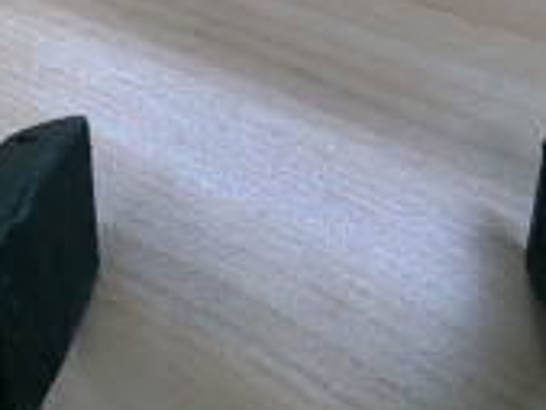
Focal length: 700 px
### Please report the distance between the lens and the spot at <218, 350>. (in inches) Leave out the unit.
4.0

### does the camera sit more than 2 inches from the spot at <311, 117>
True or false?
true

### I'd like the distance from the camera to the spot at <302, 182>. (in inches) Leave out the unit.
4.4

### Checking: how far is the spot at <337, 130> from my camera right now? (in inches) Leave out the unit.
4.6

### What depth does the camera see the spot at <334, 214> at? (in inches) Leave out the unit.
4.4

